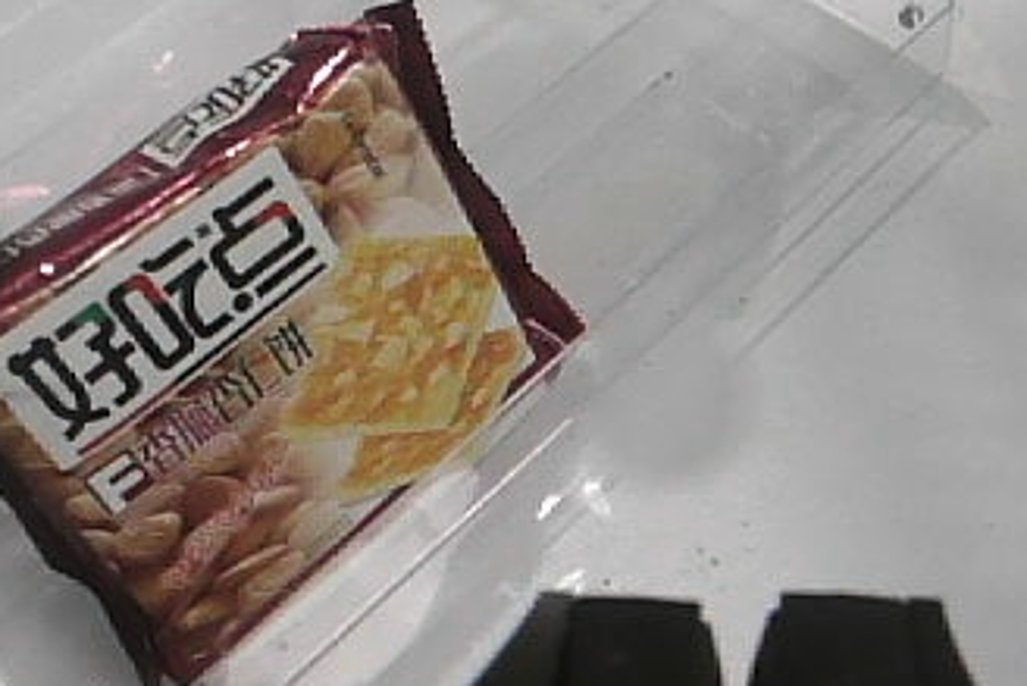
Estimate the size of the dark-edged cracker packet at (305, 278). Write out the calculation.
Physical span ≈ 13.6 cm
Opposite edges: (24, 520), (459, 147)
Span in pixels = √((459 - 24)² + (520 - 147)²) = 573 px
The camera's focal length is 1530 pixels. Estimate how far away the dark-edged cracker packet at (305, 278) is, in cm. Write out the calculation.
Depth = focal length × physical span / span in pixels = 1530 × 13.6 / 573 = 36.3 cm
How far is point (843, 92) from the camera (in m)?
0.525
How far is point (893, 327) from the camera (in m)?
0.468
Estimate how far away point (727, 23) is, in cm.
54.5
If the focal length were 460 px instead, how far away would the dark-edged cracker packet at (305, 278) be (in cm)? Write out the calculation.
Depth = focal length × physical span / span in pixels = 460 × 13.6 / 573 = 10.9 cm
